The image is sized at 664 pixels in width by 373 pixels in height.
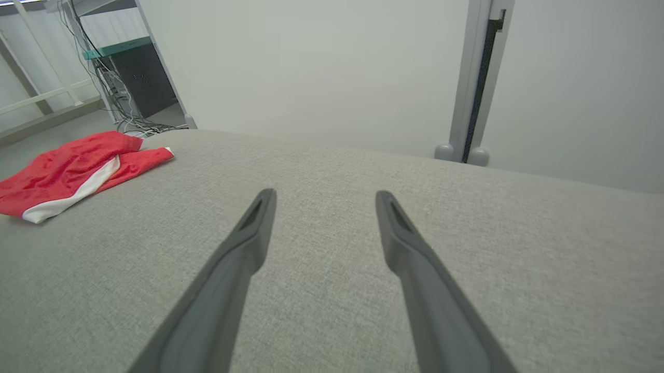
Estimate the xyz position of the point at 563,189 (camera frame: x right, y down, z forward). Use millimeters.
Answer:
(239, 7, 254)

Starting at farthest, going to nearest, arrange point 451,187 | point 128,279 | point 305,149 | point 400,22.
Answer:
point 400,22 → point 305,149 → point 451,187 → point 128,279

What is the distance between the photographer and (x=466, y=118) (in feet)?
1.745

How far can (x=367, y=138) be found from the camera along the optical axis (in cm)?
66.9

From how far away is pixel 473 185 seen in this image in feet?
0.885

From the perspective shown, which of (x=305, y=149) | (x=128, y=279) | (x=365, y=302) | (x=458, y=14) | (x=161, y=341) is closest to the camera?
(x=161, y=341)

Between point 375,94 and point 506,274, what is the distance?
501 mm

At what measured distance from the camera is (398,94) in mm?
569

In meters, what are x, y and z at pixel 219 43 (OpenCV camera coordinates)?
(-0.332, -0.418, 0.750)

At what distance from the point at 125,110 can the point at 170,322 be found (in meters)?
2.249

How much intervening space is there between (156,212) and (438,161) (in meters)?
0.342

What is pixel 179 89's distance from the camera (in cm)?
97.0

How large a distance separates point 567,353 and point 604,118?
0.484 meters

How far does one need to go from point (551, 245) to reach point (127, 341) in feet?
1.047

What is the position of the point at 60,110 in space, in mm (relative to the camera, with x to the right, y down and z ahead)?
(-2145, -579, 1924)

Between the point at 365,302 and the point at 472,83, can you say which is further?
the point at 472,83

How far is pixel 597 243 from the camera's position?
0.617 feet

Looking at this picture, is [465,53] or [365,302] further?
[465,53]

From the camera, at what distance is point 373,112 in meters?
0.621

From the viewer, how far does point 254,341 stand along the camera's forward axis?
158mm

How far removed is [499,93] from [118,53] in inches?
83.38

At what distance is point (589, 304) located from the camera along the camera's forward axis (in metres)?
0.150

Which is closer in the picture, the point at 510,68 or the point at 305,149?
the point at 305,149
